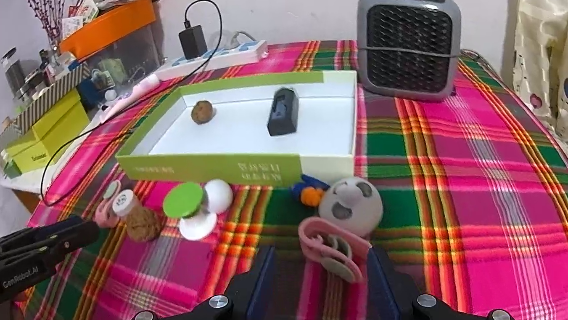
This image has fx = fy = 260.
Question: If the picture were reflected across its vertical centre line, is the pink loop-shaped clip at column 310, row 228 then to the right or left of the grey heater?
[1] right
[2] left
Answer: 1

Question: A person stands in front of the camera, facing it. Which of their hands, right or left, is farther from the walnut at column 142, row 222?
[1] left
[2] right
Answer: 1

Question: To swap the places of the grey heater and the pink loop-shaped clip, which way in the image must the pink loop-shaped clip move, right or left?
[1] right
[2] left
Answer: 1

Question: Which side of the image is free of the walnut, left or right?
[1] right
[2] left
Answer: 1

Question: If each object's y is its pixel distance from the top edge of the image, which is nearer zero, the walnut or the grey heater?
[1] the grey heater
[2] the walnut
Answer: 1

